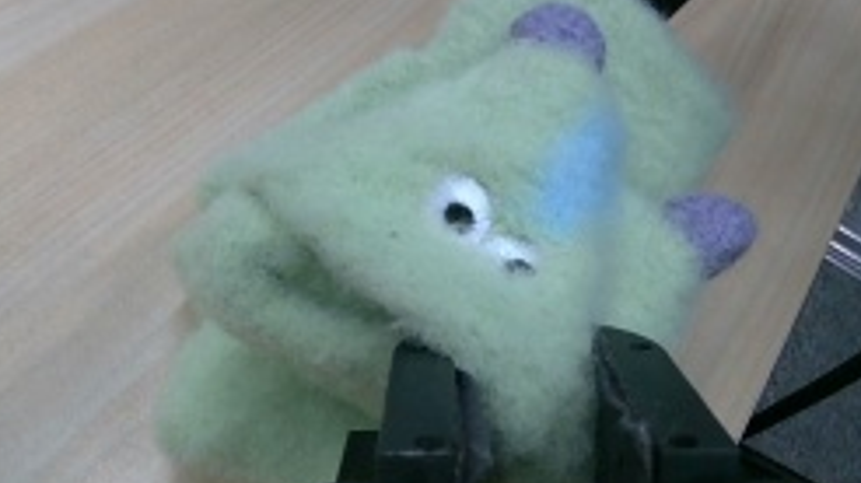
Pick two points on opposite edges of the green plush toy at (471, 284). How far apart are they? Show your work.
Physical size ≈ 11.6 cm
Edges: (204, 472), (722, 108)
Size in pixels = √((722 − 204)² + (472 − 108)²) = 633 px
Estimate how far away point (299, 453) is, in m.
0.126
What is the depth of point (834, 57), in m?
0.263
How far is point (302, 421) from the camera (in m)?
0.127
